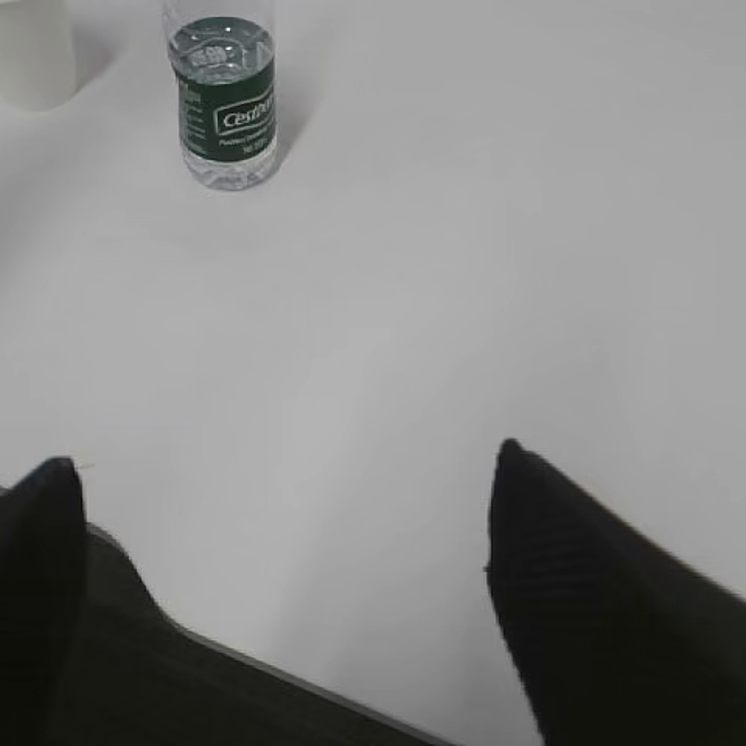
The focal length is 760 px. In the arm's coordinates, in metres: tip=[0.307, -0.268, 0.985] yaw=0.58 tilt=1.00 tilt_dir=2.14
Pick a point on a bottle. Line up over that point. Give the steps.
Bottle: at (223, 50)
Where the gripper would land: (273, 705)
Gap right in the picture ≈ -0.025 m
Gap up in the picture ≈ 0.297 m
Picture right, in the arm's axes = (cos(yaw), sin(yaw)) = (cos(0.58), sin(0.58)) = (0.836, 0.548)
Picture up, in the arm's axes = (-sin(yaw), cos(yaw)) = (-0.548, 0.836)
Move = gap right × picture right + gap up × picture up = -0.025 × (0.836, 0.548) + 0.297 × (-0.548, 0.836) = (-0.184, 0.235) m
Goal = tip + move = (0.307, -0.268) + (-0.184, 0.235) = (0.123, -0.033) m
Length of the move = √((-0.184)² + 0.235²) = 0.298 m
Lined up before the move (within 0.02 m)? 0.298 ≥ 0.02, so no
